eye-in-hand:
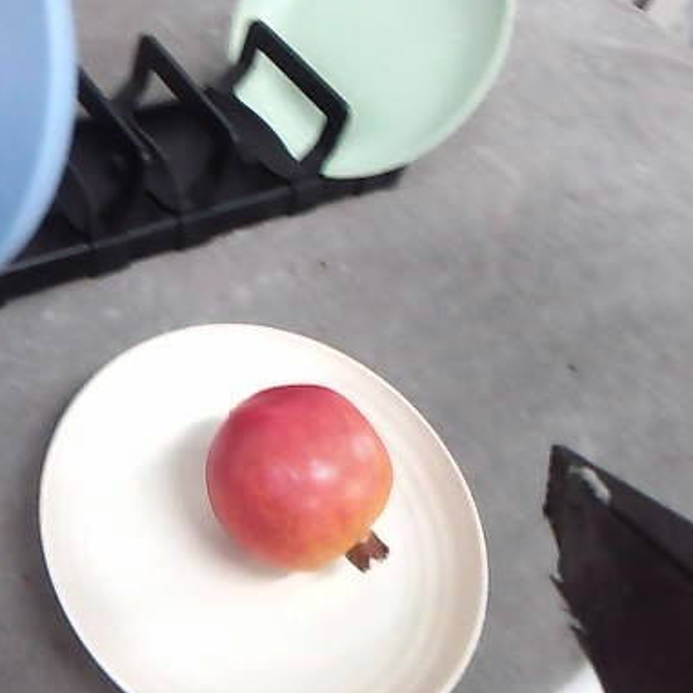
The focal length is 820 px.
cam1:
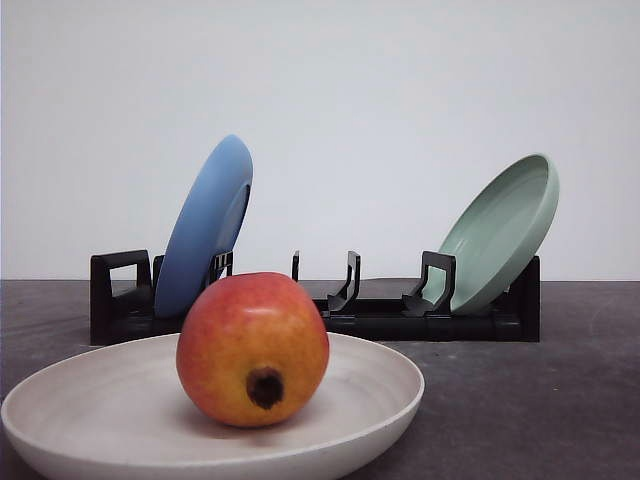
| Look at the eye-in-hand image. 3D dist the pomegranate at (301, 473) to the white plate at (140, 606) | 0.089 meters. |
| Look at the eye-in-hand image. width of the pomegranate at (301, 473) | 0.083 meters. |
